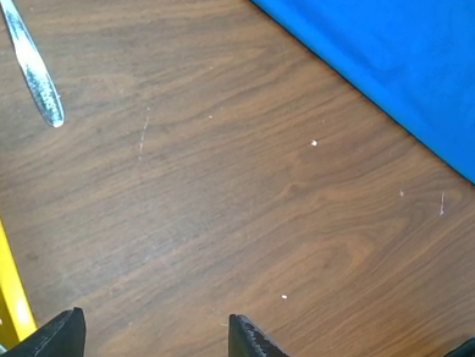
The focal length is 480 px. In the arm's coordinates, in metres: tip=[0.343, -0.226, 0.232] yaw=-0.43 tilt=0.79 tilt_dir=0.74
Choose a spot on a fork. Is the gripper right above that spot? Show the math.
Fork: at (31, 61)
Spot straight below the gripper: (55, 240)
Offset right in the image ≈ -0.014 m
Offset up in the image ≈ 0.124 m
Image right, in the arm's axes = (cos(yaw), sin(yaw)) = (cos(-0.43), sin(-0.43)) = (0.909, -0.417)
Image up, in the arm's axes = (-sin(yaw), cos(yaw)) = (0.417, 0.909)
Move = offset right × image right + offset up × image up = -0.014 × (0.909, -0.417) + 0.124 × (0.417, 0.909) = (0.039, 0.119) m
Goal = tip + move = (0.343, -0.226) + (0.039, 0.119) = (0.382, -0.107) m
Length of the move = √(0.039² + 0.119²) = 0.125 m
Lined up (within 0.02 m)? 0.125 ≥ 0.02, so no
